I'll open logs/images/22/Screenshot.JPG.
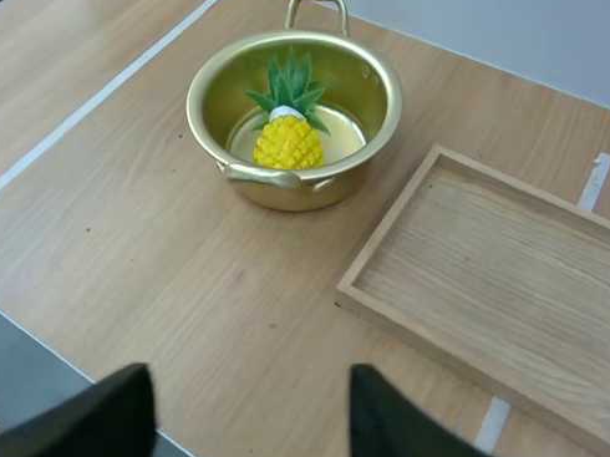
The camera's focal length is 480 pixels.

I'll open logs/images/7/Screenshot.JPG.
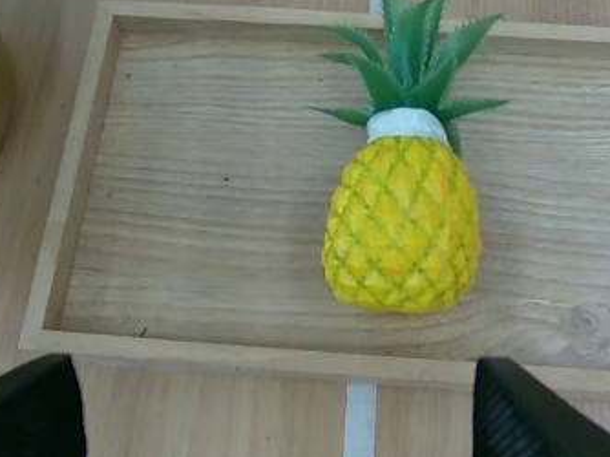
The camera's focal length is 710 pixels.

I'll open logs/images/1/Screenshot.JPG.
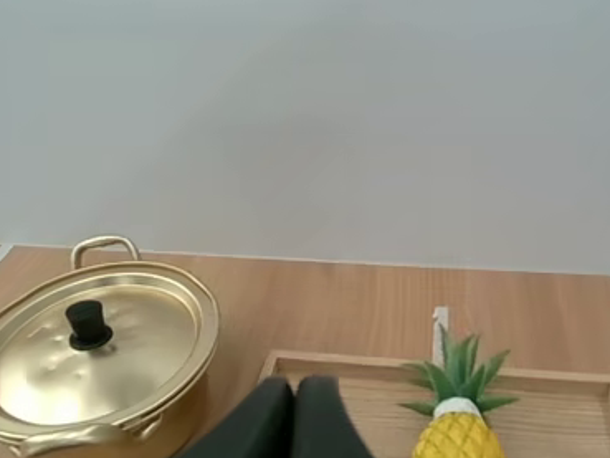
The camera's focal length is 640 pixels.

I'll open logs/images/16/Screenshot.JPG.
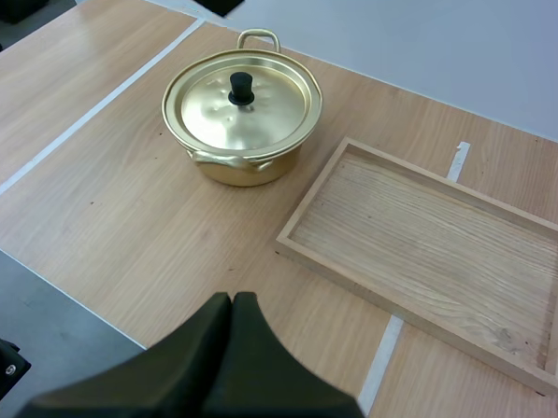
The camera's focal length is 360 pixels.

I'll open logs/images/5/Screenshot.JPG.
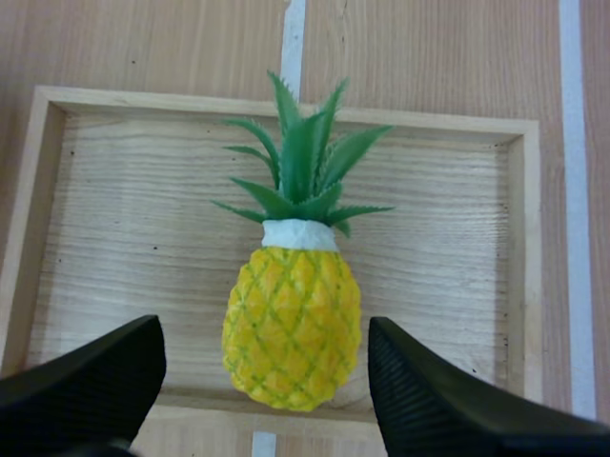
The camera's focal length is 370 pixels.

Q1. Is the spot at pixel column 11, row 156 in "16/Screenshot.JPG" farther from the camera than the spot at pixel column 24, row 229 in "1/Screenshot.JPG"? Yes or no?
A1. No

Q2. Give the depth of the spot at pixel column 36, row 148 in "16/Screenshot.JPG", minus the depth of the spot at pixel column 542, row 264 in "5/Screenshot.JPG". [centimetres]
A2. 24.1 cm

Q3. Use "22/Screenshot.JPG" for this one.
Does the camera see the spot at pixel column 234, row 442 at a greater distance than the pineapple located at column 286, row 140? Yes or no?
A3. No

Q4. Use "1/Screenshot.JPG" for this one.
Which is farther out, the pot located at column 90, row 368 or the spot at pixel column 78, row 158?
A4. The spot at pixel column 78, row 158

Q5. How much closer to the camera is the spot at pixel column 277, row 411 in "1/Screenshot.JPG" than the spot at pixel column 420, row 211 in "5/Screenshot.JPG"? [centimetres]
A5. 9.6 cm

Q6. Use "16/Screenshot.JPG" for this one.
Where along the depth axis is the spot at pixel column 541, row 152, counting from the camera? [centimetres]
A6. 44.4 cm

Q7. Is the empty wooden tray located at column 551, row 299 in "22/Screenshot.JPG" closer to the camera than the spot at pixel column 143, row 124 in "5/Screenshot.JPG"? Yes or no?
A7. No

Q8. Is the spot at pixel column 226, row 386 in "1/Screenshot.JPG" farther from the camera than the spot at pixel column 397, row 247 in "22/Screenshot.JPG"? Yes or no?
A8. Yes

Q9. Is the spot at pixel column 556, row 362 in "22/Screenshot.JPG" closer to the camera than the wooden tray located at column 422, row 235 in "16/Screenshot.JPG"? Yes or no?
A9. Yes

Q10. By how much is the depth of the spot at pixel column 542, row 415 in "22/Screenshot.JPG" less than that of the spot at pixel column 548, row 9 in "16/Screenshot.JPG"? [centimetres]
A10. 6.4 cm

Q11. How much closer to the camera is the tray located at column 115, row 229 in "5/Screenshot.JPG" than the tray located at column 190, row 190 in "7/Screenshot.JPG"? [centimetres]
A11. 11.5 cm

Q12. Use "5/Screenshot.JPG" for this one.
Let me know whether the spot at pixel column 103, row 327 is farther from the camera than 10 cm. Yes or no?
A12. Yes

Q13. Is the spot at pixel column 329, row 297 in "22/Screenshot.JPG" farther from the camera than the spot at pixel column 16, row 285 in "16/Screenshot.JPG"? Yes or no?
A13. No

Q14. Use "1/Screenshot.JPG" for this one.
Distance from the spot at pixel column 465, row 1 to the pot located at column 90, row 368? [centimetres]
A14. 36.2 cm

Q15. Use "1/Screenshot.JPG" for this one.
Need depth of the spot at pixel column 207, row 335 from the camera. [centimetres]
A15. 44.3 cm

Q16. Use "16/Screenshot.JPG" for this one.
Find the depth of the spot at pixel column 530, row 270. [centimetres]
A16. 35.1 cm

